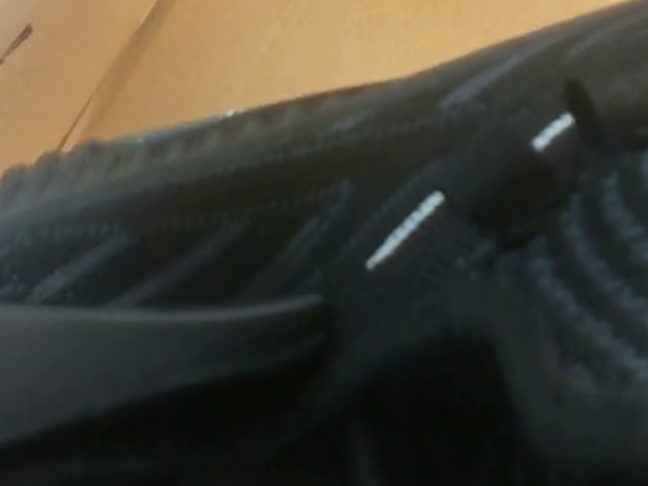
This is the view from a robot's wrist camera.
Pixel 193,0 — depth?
38.6 centimetres.

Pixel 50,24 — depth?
30.8 centimetres.

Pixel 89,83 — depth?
36.7 centimetres.

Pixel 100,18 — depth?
34.4 centimetres.

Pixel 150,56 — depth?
38.2 centimetres.

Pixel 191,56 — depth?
38.3 centimetres.

